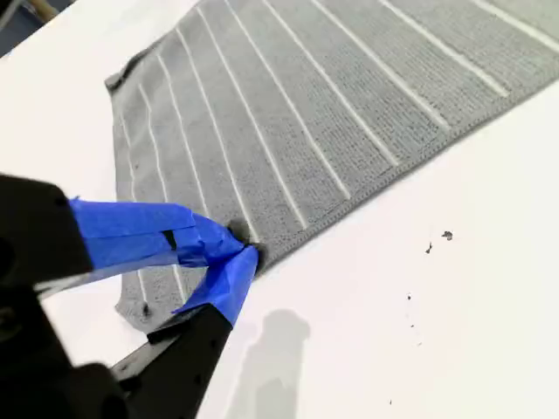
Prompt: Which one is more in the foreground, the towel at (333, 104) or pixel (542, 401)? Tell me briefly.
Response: The nearer to the camera, of the towel at (333, 104) and pixel (542, 401), is pixel (542, 401).

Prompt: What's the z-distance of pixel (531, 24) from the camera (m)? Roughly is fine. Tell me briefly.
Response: From the lens, pixel (531, 24) is about 0.19 m away.

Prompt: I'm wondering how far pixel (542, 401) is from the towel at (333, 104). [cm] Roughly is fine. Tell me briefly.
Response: The 3D distance between the towel at (333, 104) and pixel (542, 401) comes to 17 cm.

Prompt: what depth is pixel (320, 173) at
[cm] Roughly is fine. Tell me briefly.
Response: The estimated depth of pixel (320, 173) from the camera is 21 cm.

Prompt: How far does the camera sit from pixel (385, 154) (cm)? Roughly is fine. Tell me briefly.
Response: Pixel (385, 154) has a depth from the camera of 19 cm.

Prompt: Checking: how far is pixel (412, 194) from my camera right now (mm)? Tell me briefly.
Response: From the viewpoint of this photo, pixel (412, 194) is 176 mm away.

